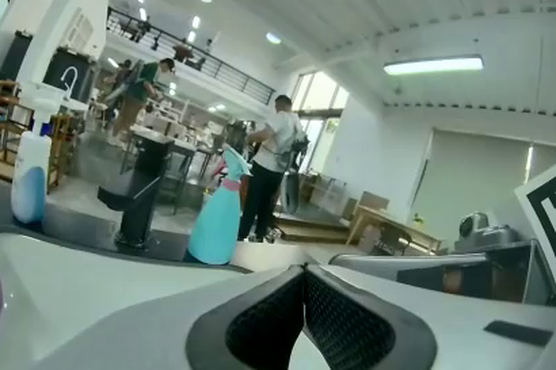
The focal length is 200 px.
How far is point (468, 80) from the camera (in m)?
2.25
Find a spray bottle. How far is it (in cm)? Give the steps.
Pixel: (216, 217)
Endpoints: (206, 200), (241, 212)
Apparent span = √((241 − 206)² + (212 − 200)²) = 37 px
Real span ≈ 6.3 cm
Depth = focal length × real span / apparent span = 200 × 6.3 / 37 = 34.1 cm
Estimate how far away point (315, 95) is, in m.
5.25
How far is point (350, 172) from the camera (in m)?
4.47
